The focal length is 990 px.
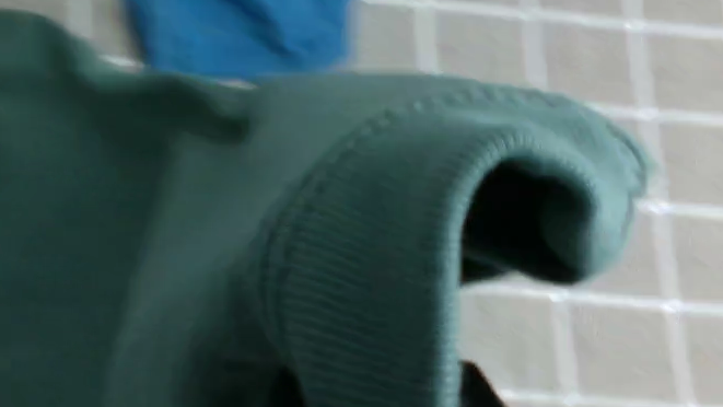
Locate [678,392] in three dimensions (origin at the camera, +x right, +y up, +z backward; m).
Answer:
(0.126, -0.075, -0.401)

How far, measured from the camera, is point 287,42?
396 mm

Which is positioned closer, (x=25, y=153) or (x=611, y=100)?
(x=25, y=153)

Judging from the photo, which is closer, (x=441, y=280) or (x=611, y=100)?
(x=441, y=280)

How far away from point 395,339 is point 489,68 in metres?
0.339

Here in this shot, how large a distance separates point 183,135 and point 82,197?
44 mm

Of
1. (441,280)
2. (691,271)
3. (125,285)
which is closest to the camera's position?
(441,280)

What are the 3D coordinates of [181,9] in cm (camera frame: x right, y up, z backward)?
(-7.2, 7.8, -39.3)

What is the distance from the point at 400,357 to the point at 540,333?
31.7 centimetres

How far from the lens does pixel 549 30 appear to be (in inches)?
16.80

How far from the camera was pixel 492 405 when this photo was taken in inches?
4.00

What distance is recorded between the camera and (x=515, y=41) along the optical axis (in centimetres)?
42.3

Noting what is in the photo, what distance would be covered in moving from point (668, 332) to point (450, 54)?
14.5cm

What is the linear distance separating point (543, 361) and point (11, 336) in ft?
0.661

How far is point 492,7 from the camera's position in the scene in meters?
0.424

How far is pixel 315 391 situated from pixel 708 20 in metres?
0.395

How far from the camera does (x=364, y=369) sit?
92 millimetres

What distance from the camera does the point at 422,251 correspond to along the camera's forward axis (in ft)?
0.298

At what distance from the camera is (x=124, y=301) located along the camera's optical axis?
1.208ft

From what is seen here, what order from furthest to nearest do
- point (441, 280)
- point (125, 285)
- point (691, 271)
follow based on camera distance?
point (691, 271), point (125, 285), point (441, 280)

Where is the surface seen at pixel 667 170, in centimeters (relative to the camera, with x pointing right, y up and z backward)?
(12.9, 1.4, -42.2)

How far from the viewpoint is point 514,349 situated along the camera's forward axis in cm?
39.4
